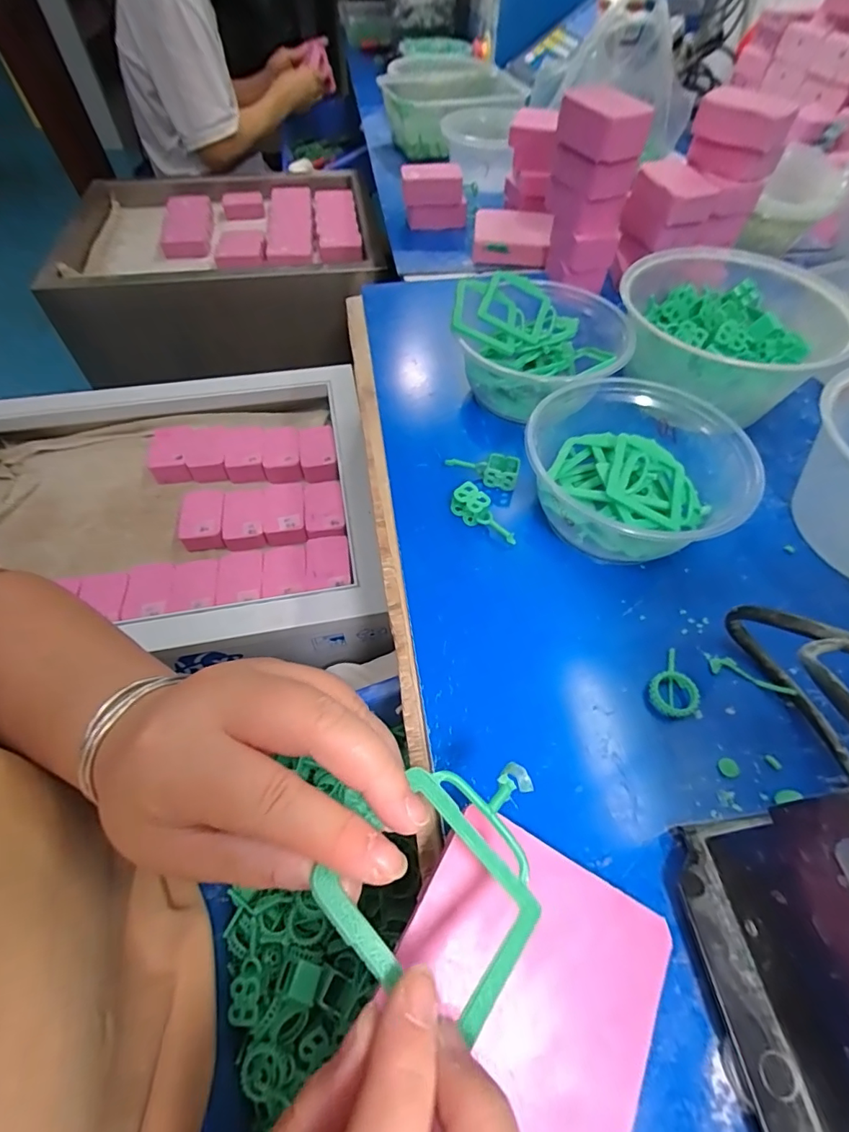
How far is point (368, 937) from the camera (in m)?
0.15
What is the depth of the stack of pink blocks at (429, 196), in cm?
59.6
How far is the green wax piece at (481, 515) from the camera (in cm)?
32.8
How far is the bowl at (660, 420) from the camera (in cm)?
32.3
